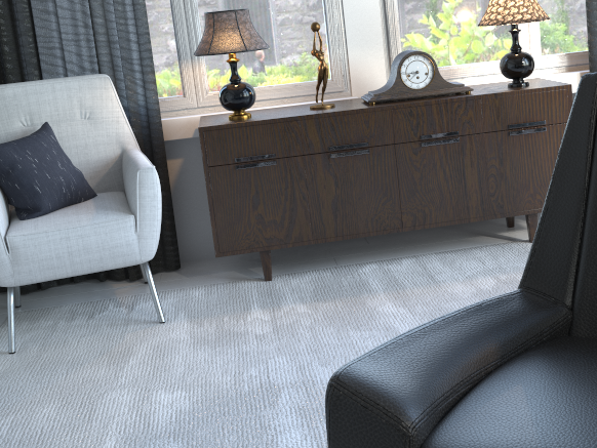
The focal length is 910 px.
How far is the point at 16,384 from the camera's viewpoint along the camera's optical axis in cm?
274

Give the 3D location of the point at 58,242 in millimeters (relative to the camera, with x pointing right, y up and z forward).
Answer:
(-756, -56, 2983)

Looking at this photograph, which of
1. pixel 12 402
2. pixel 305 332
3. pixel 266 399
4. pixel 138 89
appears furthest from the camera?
pixel 138 89

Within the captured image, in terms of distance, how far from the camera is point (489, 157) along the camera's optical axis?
11.1 feet

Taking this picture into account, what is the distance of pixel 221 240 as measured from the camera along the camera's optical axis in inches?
132

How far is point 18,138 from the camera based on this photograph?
3.20m

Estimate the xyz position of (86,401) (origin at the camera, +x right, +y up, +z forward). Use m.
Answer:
(-0.57, -0.48, 2.56)

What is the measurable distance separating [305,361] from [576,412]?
135 cm

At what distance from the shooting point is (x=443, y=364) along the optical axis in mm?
1463

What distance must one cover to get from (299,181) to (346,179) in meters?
0.17

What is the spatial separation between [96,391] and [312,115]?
1239mm

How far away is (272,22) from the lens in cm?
370

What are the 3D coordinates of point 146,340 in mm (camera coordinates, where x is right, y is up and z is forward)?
(-478, -368, 2970)

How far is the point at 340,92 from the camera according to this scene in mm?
3768

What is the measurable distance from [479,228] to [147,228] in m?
1.48

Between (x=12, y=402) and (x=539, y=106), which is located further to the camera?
(x=539, y=106)

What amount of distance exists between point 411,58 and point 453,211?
0.60 m

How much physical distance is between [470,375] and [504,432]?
7.6 inches

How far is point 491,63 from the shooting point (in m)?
3.79

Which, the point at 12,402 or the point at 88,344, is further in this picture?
the point at 88,344

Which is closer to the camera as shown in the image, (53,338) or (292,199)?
(53,338)

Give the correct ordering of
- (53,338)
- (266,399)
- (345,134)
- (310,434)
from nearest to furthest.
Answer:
(310,434) < (266,399) < (53,338) < (345,134)

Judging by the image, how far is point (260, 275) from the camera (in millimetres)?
3547
